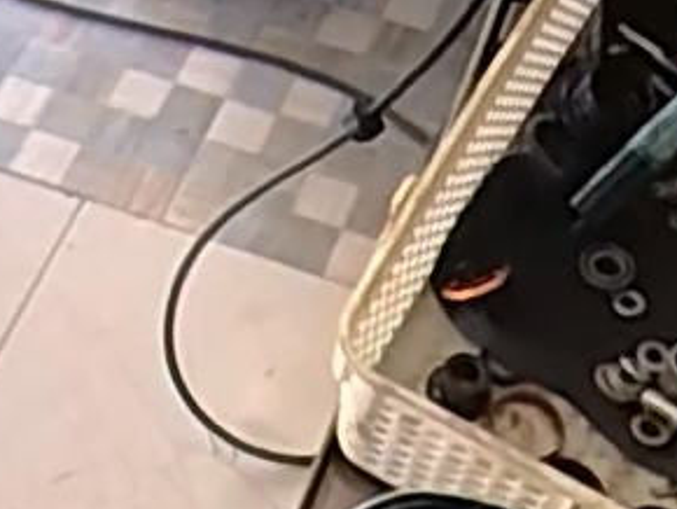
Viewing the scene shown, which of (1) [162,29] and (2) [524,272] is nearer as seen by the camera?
(2) [524,272]

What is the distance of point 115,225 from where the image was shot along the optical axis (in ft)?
5.412

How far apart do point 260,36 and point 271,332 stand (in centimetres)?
45.5

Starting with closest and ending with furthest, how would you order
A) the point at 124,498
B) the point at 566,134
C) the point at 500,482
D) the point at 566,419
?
the point at 500,482 < the point at 566,419 < the point at 566,134 < the point at 124,498

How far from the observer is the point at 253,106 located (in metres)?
1.757

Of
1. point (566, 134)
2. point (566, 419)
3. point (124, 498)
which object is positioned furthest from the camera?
point (124, 498)

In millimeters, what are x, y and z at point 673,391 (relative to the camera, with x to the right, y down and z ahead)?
(136, 55, 587)

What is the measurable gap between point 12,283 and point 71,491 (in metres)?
0.266

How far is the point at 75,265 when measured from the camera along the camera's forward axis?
162.4cm

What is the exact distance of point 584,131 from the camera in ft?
2.136

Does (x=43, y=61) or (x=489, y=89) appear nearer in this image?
(x=489, y=89)

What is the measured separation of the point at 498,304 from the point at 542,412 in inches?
1.87

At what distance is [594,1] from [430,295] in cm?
17.4

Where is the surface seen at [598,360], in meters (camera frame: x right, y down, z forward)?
(0.108, 0.044, 0.602)

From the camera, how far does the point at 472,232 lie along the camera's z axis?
1.987 feet

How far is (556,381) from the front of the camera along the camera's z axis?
23.51 inches

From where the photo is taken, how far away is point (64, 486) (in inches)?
58.51

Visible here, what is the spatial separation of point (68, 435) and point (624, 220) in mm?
988

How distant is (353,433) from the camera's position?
0.551 meters

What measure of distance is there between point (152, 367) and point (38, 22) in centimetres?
52.2

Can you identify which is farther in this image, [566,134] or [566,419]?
[566,134]

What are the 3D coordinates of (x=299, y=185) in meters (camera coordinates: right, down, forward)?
(-0.043, -0.078, 1.616)

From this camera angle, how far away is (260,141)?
5.677 ft
